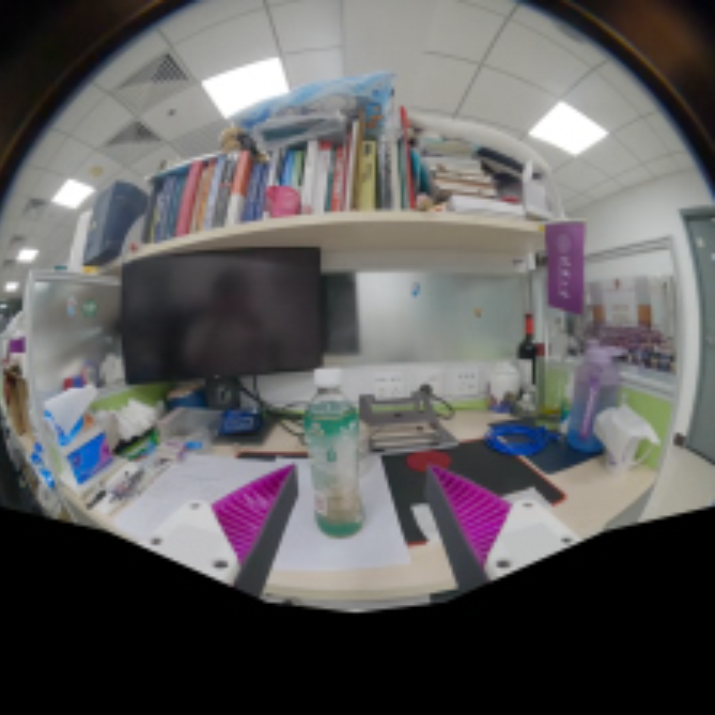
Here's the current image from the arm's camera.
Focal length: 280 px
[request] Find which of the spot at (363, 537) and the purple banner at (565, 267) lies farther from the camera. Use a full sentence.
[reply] Of the spot at (363, 537) and the purple banner at (565, 267), the one sitting further away is the purple banner at (565, 267).
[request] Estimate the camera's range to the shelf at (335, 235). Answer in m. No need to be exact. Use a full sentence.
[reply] The distance between the lens and the shelf at (335, 235) is 0.59 m.
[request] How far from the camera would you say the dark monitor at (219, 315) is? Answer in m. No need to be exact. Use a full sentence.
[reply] The dark monitor at (219, 315) has a depth from the camera of 0.62 m.
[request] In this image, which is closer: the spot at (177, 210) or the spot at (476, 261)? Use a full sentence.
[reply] Out of the spot at (177, 210) and the spot at (476, 261), closest to the camera is the spot at (177, 210).
